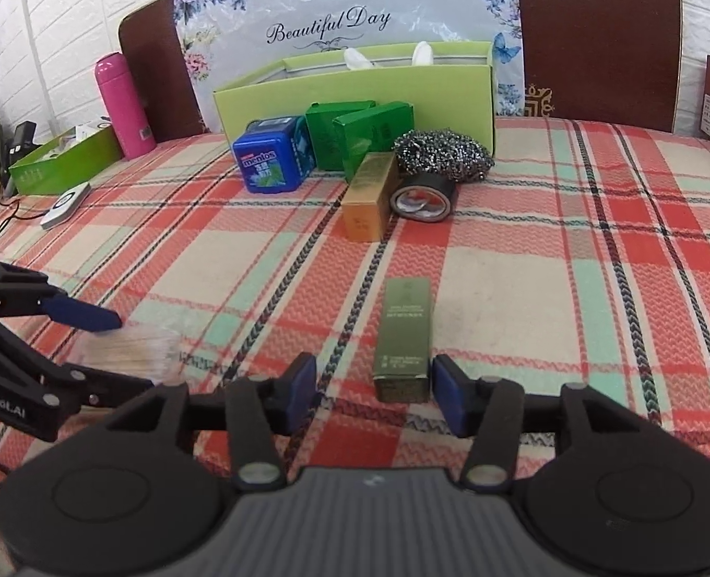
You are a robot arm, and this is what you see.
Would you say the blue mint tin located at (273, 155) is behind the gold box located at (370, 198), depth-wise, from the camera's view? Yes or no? yes
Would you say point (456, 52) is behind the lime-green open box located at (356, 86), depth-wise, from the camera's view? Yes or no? yes
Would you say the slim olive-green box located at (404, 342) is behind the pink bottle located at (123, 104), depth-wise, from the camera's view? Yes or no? no
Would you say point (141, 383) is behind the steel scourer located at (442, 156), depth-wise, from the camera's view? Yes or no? no
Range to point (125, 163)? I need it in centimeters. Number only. 54.2
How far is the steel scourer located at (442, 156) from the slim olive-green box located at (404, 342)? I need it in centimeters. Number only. 18.1
